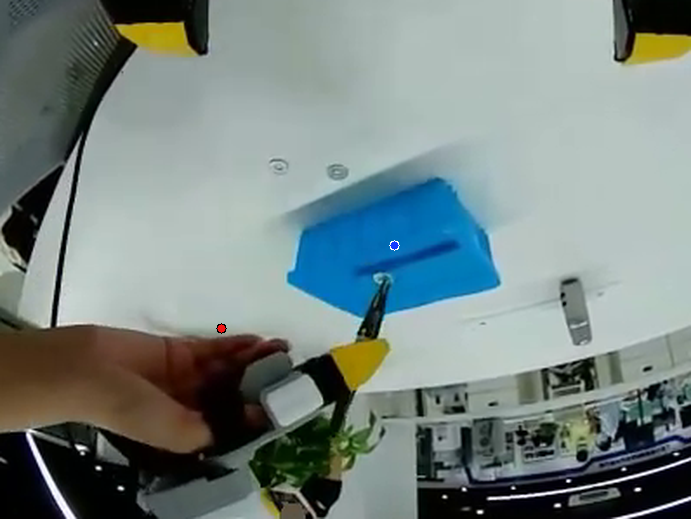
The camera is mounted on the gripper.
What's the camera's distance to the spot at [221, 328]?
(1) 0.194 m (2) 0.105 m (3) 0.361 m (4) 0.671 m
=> 4
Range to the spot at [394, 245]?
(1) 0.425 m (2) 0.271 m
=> 2
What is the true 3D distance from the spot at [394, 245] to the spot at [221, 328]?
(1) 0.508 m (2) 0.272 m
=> 1
